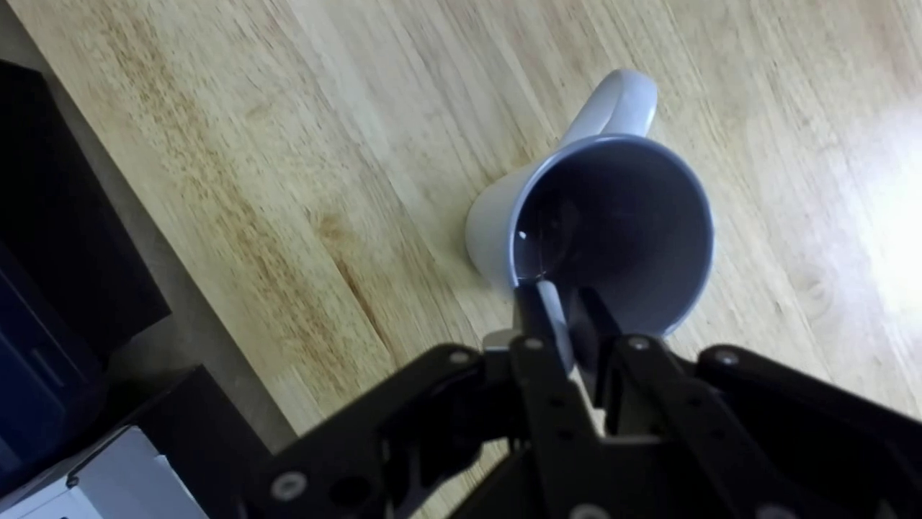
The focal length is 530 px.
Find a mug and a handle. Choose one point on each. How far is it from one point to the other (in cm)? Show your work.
Mug: pixel (593, 220), depth ≈ 29.4 cm
Handle: pixel (619, 109), depth ≈ 21.6 cm
Gap in the image plane ≈ 4.1 cm
Depth gap = 29.4 - 21.6 = 7.8 cm
Distance = sqrt(gap in the image plane^2 + depth gap^2) = sqrt(4.1^2 + 7.8^2) = 8.8 cm
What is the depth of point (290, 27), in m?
0.29
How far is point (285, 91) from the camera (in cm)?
29.2
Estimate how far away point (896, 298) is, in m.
0.38
